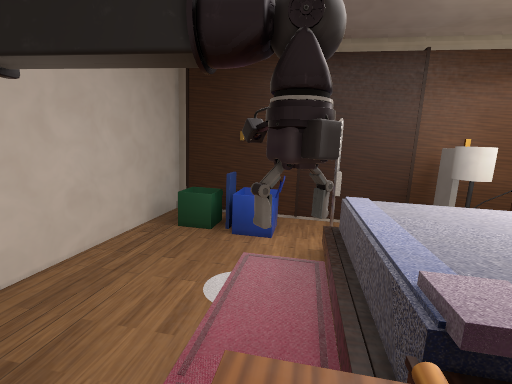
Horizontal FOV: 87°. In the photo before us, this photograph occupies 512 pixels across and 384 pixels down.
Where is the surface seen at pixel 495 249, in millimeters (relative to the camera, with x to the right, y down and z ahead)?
(1299, 312, 1463)

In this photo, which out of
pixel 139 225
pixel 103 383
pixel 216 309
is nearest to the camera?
pixel 103 383

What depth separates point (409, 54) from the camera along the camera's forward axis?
364.9 centimetres

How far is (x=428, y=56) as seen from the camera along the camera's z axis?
3603mm

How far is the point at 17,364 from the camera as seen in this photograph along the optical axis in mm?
1365

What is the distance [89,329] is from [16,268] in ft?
3.335

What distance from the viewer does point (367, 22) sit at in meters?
3.362

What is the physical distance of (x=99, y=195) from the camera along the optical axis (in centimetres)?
291.3

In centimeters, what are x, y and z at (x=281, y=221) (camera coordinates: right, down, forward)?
(39.1, 45.2, 413.6)

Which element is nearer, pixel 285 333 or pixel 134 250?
pixel 285 333

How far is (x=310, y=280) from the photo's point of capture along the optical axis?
2317 millimetres

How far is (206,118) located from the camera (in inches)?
169.89

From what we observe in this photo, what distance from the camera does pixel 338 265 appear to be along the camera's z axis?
1.973 meters

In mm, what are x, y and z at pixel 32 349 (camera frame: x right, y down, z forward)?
(-1213, 855, 1464)

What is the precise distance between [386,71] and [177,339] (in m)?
4.022

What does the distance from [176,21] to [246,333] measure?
5.633 feet

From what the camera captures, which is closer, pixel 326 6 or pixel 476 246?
pixel 326 6

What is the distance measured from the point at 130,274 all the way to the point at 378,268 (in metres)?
1.985

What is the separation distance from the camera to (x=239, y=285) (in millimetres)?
2186

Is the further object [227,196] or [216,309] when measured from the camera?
[227,196]

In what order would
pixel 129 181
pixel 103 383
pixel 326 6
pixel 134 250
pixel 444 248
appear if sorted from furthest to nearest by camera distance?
pixel 129 181
pixel 134 250
pixel 444 248
pixel 103 383
pixel 326 6

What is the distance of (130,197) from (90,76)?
1.434 metres

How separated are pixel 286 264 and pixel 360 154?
223.1 cm
